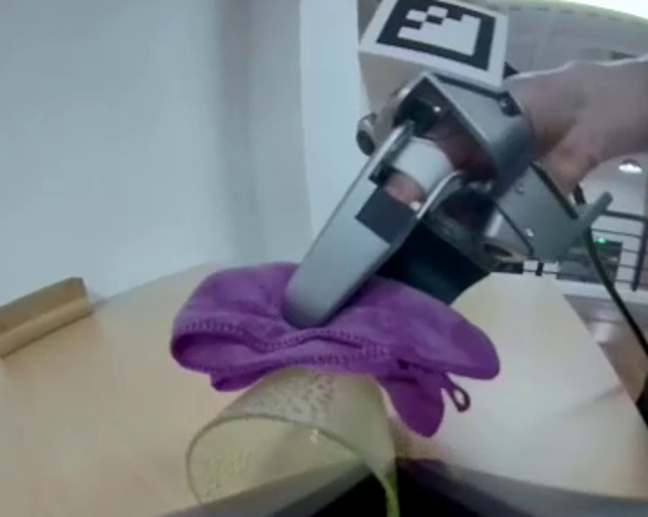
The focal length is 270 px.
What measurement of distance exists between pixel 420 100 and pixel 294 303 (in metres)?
0.106

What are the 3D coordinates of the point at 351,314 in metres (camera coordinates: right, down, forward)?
(0.013, 0.027, 0.131)

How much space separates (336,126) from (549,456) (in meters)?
1.274

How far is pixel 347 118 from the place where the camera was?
1.242 metres

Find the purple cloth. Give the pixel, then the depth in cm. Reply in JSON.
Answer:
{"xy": [324, 336], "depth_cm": 12.5}

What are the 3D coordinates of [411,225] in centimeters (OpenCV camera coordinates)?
(3.6, -1.5, 11.3)

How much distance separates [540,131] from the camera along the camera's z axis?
4.04 inches

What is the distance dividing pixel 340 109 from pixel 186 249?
0.850 m

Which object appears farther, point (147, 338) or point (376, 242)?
point (147, 338)

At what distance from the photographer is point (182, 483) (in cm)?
13.2

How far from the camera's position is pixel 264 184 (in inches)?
43.39

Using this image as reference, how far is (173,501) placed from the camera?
0.118m

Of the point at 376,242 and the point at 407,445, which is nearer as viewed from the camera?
the point at 376,242

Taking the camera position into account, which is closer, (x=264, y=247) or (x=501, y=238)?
(x=501, y=238)

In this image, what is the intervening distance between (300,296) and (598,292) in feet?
11.840

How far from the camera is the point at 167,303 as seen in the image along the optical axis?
1.708ft

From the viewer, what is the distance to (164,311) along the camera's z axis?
47.4cm

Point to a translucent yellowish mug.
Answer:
[293,429]

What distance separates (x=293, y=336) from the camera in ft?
0.421
